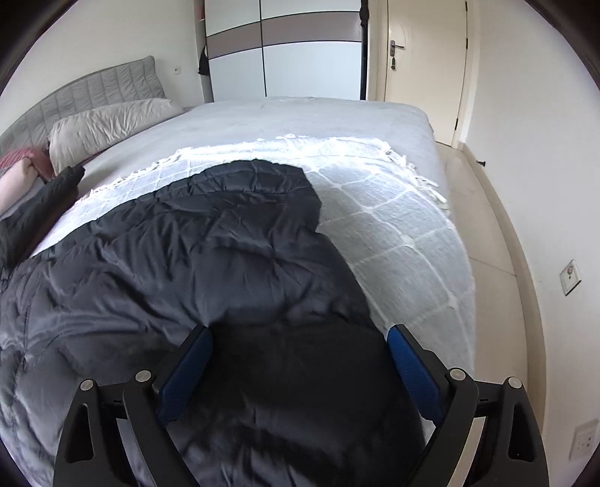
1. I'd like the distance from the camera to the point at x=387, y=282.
In this image, the depth of the point at x=387, y=282 is roughly 0.182 m.
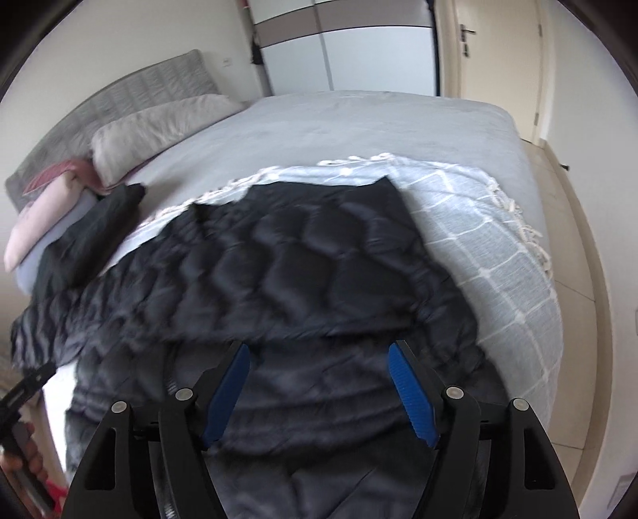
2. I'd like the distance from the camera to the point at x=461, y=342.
In this image, the depth of the point at x=461, y=342 is roughly 0.183 m.
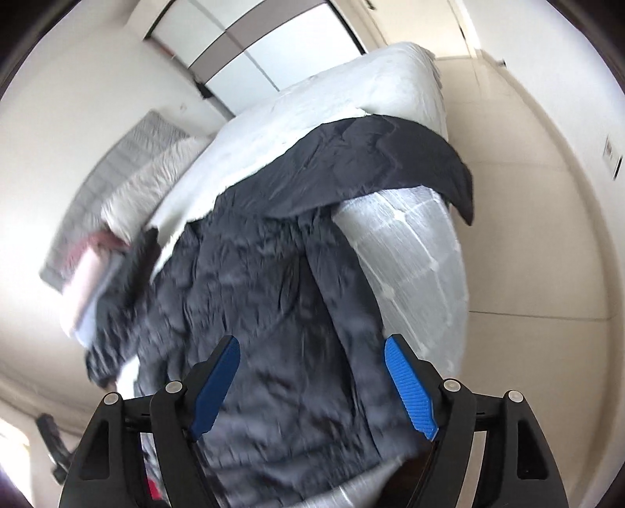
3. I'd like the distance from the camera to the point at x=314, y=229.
In this image, the depth of the point at x=314, y=229 is roughly 0.302 m.
